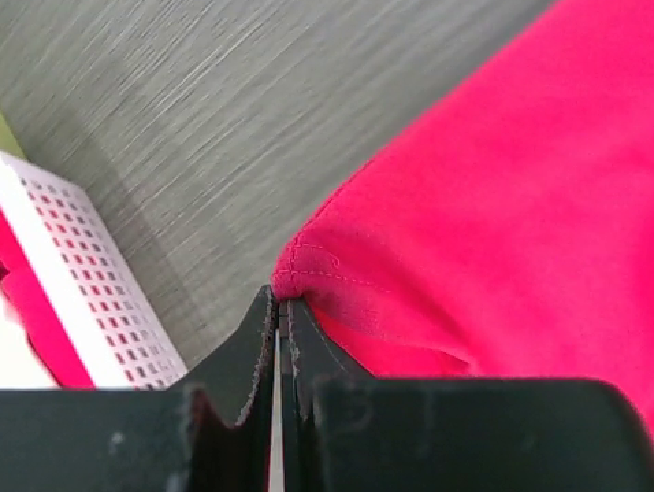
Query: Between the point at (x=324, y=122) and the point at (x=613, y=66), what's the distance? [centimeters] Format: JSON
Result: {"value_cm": 14.6}
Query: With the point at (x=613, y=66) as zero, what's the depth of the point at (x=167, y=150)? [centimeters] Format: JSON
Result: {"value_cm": 12.6}
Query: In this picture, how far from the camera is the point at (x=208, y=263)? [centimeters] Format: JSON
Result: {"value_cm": 33.6}
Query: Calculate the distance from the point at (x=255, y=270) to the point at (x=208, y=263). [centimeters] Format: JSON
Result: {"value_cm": 3.3}
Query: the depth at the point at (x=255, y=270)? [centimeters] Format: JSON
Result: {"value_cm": 32.6}
